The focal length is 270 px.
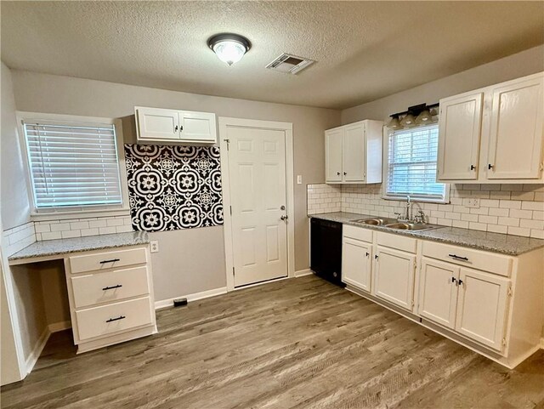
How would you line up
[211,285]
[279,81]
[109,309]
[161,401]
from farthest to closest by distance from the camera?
[211,285]
[279,81]
[109,309]
[161,401]

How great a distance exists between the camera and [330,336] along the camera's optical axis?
2369mm

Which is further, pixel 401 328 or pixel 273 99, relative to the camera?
pixel 273 99

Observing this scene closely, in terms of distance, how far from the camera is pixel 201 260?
3.16 metres

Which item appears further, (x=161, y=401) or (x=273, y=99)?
(x=273, y=99)

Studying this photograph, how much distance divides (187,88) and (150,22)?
1.22 metres

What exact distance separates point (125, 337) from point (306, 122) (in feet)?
10.6

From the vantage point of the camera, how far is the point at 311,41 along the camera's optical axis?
1.90 metres

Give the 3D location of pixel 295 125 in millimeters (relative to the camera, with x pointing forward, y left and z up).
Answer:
(3625, -318, 1076)

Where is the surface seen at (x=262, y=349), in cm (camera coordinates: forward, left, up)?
(221, 8, -121)

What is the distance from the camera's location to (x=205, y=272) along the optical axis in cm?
320

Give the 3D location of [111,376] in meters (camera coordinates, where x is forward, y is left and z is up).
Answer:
(1.96, 1.18, -1.26)

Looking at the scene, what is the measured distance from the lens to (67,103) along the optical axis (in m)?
2.48

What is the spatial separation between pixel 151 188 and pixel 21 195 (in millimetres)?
1024

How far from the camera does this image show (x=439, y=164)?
2502 millimetres

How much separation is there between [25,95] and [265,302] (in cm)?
304

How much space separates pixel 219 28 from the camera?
5.60 feet

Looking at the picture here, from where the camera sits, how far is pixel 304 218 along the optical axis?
12.5 ft

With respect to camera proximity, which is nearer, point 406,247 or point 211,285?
point 406,247

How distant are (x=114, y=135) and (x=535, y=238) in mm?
3828

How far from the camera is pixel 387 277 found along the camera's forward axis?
108 inches

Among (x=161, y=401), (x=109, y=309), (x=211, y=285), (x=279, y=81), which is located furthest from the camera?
(x=211, y=285)

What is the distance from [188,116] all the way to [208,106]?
463mm
